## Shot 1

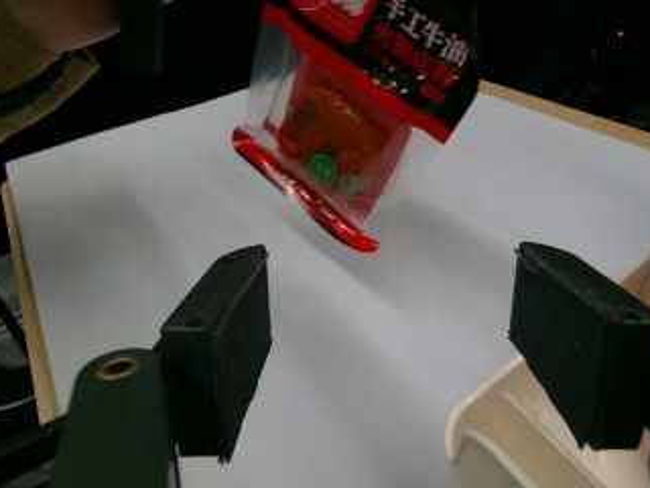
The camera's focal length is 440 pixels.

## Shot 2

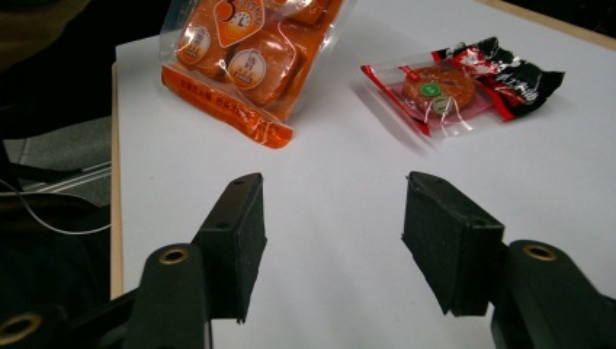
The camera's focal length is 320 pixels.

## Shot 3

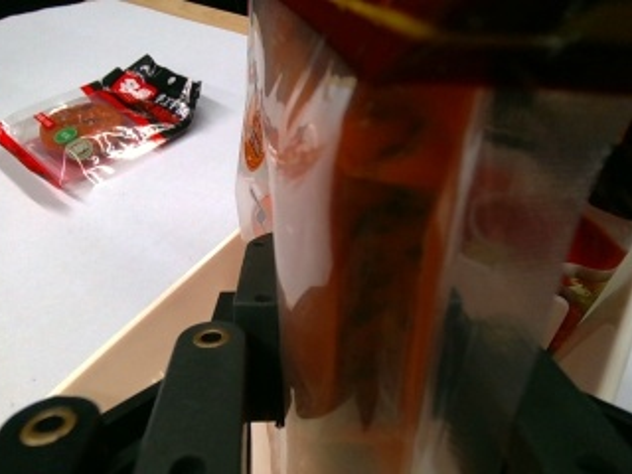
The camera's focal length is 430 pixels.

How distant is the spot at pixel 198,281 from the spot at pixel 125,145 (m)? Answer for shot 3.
Roughly 0.187 metres
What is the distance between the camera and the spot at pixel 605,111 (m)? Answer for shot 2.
Roughly 0.272 metres
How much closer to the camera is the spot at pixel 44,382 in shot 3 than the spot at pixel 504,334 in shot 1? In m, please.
0.054 metres
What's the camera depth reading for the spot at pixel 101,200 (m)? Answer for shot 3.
Roughly 0.292 metres
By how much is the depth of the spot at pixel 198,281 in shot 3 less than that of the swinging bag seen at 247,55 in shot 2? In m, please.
0.100 metres
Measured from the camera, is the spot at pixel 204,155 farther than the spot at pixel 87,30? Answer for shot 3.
No
